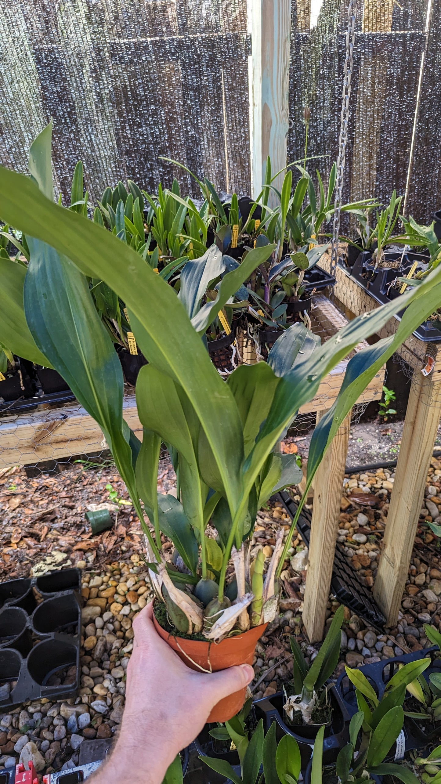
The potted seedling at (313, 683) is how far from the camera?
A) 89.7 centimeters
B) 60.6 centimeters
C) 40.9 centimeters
A) 89.7 centimeters
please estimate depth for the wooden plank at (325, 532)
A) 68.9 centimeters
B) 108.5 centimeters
B) 108.5 centimeters
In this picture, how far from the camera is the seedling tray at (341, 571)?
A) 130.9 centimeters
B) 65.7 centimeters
A) 130.9 centimeters
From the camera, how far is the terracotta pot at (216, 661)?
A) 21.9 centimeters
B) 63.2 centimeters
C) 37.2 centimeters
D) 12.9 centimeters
B) 63.2 centimeters
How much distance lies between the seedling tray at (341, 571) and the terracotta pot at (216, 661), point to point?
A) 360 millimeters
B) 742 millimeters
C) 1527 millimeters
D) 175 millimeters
B) 742 millimeters
